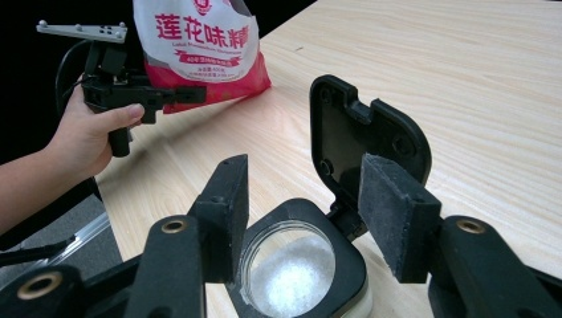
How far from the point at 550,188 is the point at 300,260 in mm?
211

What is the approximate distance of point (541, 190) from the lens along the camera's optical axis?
0.227 m

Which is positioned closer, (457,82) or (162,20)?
(162,20)

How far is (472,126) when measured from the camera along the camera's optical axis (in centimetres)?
28.4

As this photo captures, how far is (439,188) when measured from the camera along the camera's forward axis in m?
0.253

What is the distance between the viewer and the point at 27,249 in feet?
3.959

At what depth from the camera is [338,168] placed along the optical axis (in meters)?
0.167

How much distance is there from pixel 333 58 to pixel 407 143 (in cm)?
36.1

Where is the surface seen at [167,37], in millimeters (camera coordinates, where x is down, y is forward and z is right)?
(-131, 310, -122)

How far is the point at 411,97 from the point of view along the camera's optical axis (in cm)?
33.5

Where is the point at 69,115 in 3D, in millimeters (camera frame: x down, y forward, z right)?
(-49, 324, -239)

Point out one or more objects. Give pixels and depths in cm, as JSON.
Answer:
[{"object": "bag", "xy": [199, 45], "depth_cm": 32.1}, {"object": "jar", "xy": [292, 272], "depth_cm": 17.0}]

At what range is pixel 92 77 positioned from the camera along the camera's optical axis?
0.317 metres

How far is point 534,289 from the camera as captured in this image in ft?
0.164

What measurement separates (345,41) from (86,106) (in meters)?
0.371

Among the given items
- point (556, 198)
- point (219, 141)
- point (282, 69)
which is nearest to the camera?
point (556, 198)

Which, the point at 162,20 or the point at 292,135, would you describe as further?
the point at 292,135

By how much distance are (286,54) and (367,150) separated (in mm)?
394
